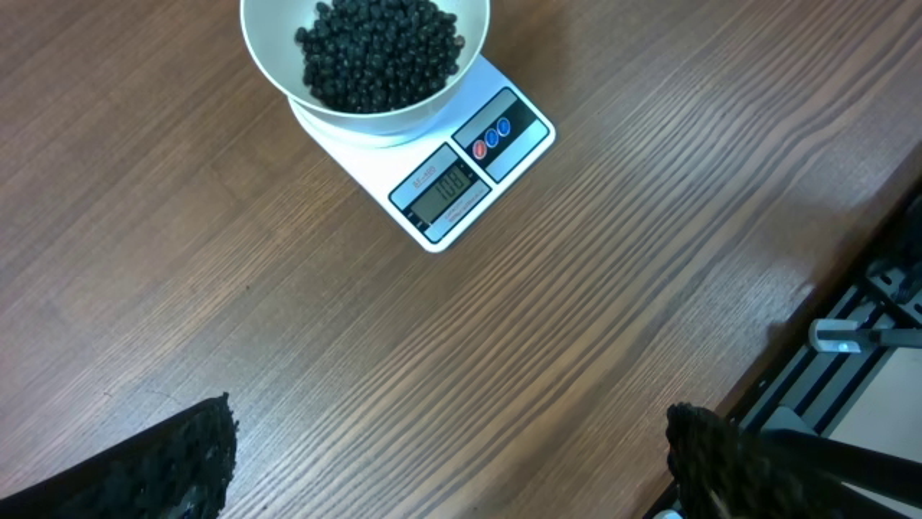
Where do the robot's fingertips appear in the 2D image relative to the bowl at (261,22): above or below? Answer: The robot's fingertips appear below the bowl at (261,22) in the 2D image.
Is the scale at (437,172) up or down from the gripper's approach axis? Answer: The gripper should go down.
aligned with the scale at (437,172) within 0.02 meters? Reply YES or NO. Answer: NO
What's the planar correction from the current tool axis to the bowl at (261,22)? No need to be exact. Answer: The gripper should go 14 centimeters to the left and 8 centimeters up.
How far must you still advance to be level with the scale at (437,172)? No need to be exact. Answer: Around 30 centimeters to go.
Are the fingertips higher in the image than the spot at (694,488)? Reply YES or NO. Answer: YES.
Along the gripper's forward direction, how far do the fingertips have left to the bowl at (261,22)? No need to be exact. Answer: Around 29 centimeters forward.
